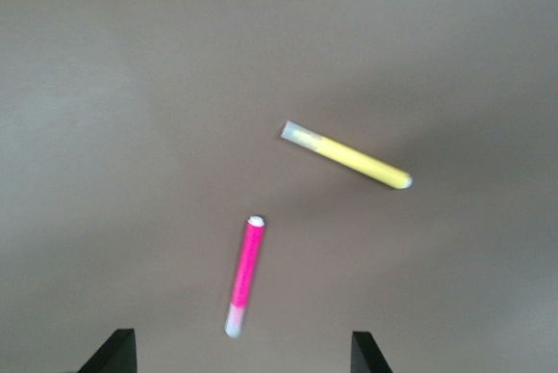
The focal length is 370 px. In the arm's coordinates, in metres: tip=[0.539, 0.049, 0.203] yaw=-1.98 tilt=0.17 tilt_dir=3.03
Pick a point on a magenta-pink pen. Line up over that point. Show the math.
Magenta-pink pen: at (255, 224)
Where the gripper would land: (247, 209)
Gap right in the picture ≈ 0.008 m
Gap up in the picture ≈ -0.013 m
Picture right, in the arm's axes = (cos(yaw), sin(yaw)) = (cos(-1.98), sin(-1.98)) = (-0.398, -0.917)
Picture up, in the arm's axes = (-sin(yaw), cos(yaw)) = (0.917, -0.398)
Move = gap right × picture right + gap up × picture up = 0.008 × (-0.398, -0.917) + (-0.013) × (0.917, -0.398) = (-0.015, -0.002) m
Goal = tip + move = (0.539, 0.049) + (-0.015, -0.002) = (0.524, 0.047) m
Length of the move = √((-0.015)² + (-0.002)²) = 0.015 m
Lined up already (within 0.02 m)? 0.015 < 0.02, so yes
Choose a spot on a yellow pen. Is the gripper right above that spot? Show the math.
Yellow pen: at (398, 179)
Where the gripper would land: (247, 209)
Gap right in the picture ≈ 0.144 m
Gap up in the picture ≈ 0.028 m
Picture right, in the arm's axes = (cos(yaw), sin(yaw)) = (cos(-1.98), sin(-1.98)) = (-0.398, -0.917)
Picture up, in the arm's axes = (-sin(yaw), cos(yaw)) = (0.917, -0.398)
Move = gap right × picture right + gap up × picture up = 0.144 × (-0.398, -0.917) + 0.028 × (0.917, -0.398) = (-0.032, -0.143) m
Goal = tip + move = (0.539, 0.049) + (-0.032, -0.143) = (0.507, -0.094) m
Length of the move = √((-0.032)² + (-0.143)²) = 0.147 m
Lined up (within 0.02 m)? 0.147 ≥ 0.02, so no
